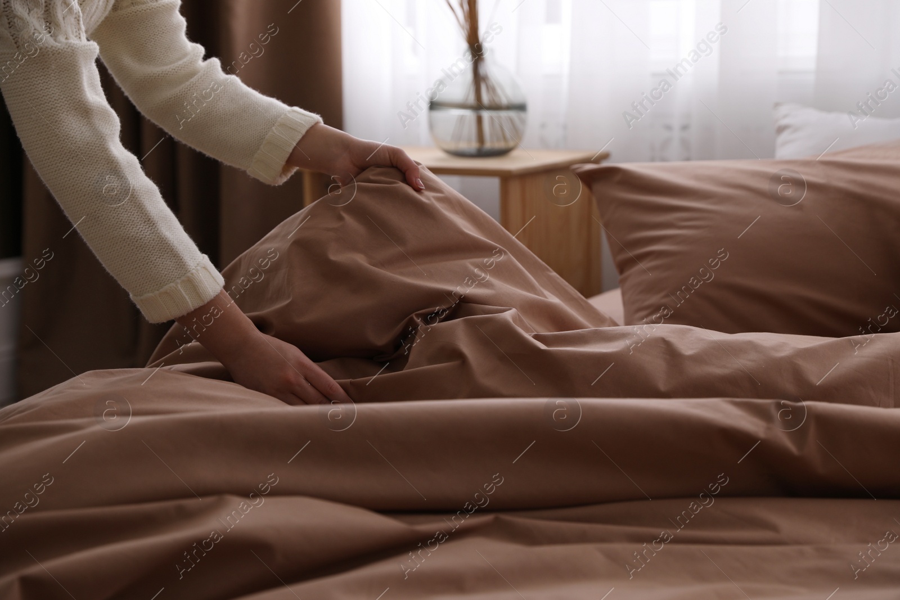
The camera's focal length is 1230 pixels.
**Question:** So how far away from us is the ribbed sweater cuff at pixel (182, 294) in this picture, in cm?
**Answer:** about 133.3 centimetres

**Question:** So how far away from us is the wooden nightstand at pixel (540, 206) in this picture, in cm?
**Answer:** about 220.1 centimetres

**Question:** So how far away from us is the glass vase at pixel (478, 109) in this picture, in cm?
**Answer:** about 222.0 centimetres

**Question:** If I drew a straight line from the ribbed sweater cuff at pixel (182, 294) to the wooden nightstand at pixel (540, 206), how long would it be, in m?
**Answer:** about 0.992 metres

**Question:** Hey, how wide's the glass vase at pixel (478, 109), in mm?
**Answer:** about 182 millimetres

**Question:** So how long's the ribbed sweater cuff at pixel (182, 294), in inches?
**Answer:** about 3.7 inches

